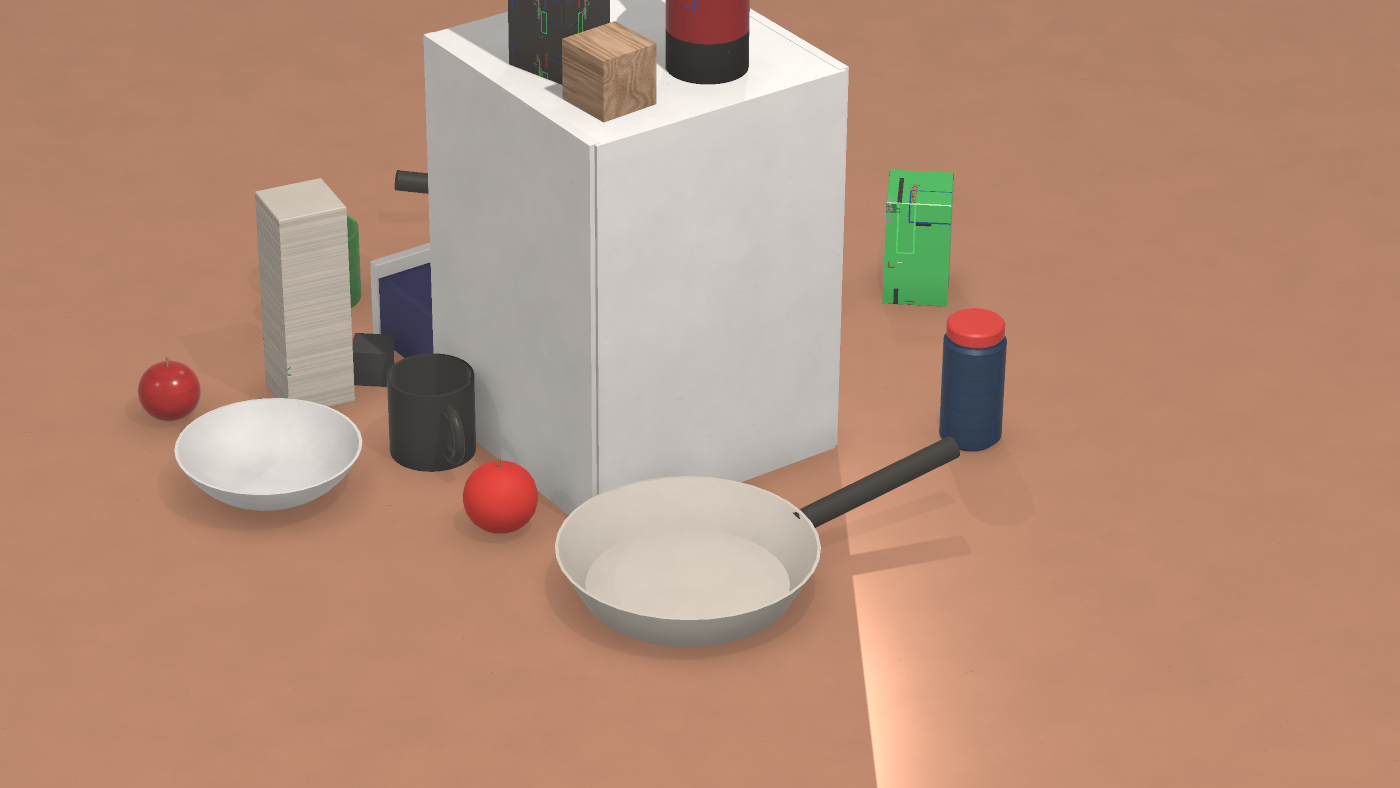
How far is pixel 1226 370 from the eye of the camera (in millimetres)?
3795

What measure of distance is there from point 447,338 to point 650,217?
0.343m

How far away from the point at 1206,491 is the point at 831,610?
0.417 meters

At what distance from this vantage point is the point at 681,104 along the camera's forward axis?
3.393 metres

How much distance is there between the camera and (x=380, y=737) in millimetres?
3244

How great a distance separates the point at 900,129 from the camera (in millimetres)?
4254

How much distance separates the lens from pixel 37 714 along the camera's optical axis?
128.69 inches

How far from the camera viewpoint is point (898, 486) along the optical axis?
138.33 inches

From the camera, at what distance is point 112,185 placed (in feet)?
13.522

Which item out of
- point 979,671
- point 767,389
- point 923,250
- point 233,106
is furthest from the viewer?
point 233,106

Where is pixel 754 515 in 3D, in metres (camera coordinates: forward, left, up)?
(3.509, -0.050, -0.112)

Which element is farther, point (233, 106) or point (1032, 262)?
point (233, 106)

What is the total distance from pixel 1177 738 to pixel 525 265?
2.424 ft

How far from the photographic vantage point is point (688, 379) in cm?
350.6

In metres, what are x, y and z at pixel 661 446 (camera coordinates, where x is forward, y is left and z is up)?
(3.523, 0.036, -0.049)

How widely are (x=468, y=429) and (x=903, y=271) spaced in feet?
1.740

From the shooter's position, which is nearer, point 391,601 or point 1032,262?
point 391,601
